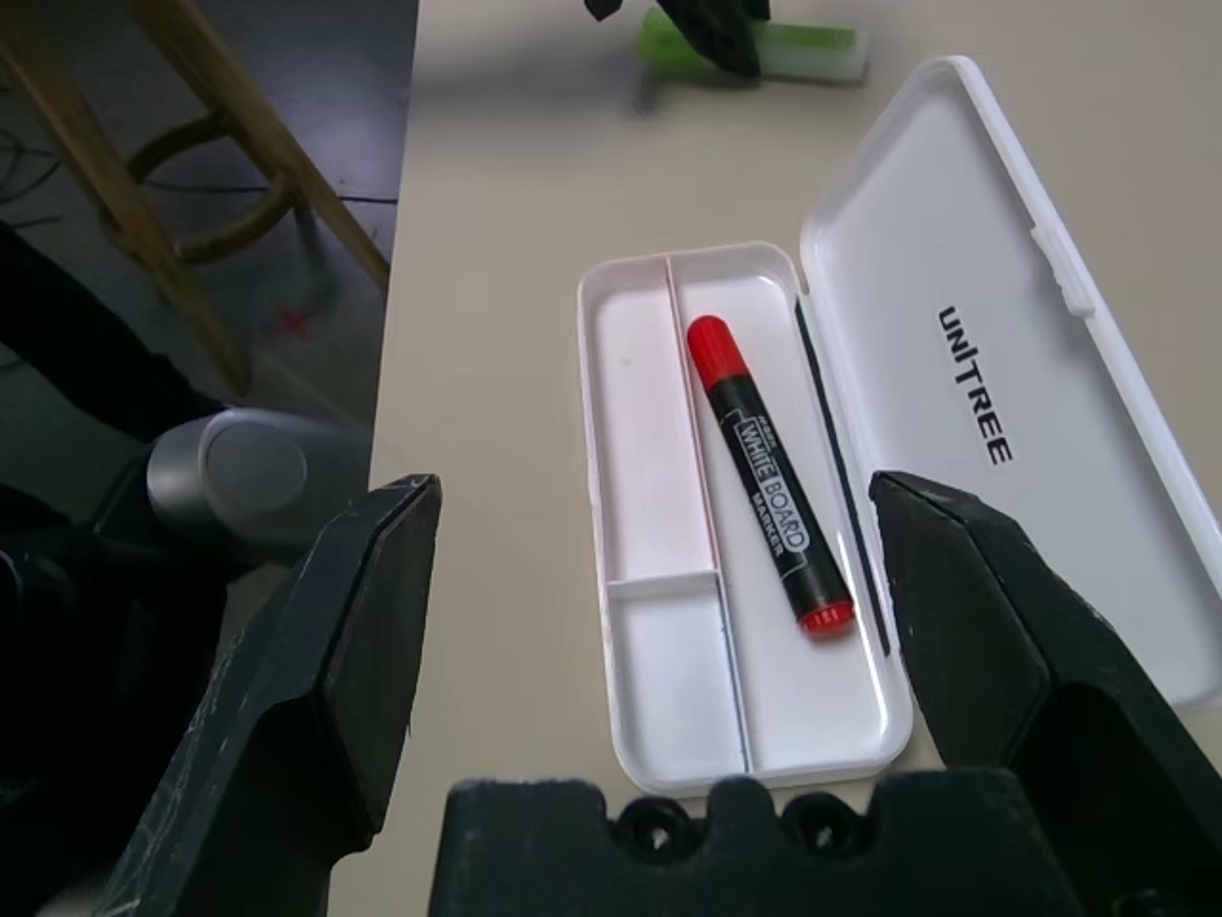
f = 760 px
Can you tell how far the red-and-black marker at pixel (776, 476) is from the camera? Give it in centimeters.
Looks like 24.8cm.
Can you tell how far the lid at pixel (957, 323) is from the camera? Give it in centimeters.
Looks like 22.4cm.
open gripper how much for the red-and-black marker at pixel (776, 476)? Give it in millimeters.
I'd put it at 16mm.
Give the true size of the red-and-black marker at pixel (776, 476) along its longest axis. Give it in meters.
It comes to about 0.125m.
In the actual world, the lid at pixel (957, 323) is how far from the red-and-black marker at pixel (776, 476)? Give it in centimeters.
Straight line: 7.2cm.
